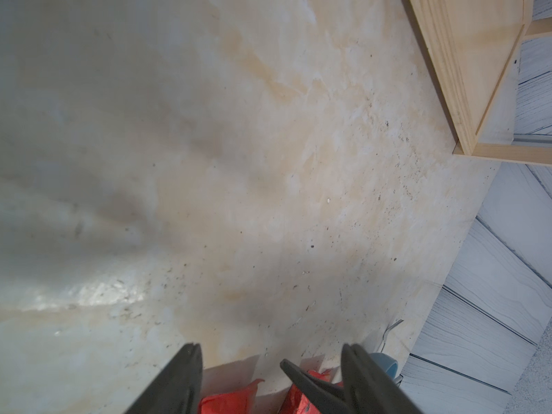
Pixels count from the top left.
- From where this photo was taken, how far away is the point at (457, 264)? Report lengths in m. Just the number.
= 0.683
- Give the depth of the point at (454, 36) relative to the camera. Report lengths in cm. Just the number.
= 21.5
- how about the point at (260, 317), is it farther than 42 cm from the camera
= no
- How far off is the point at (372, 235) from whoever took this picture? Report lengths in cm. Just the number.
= 27.6
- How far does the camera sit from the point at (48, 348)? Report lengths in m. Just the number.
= 0.095
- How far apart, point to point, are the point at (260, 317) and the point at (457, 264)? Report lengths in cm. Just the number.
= 73.1
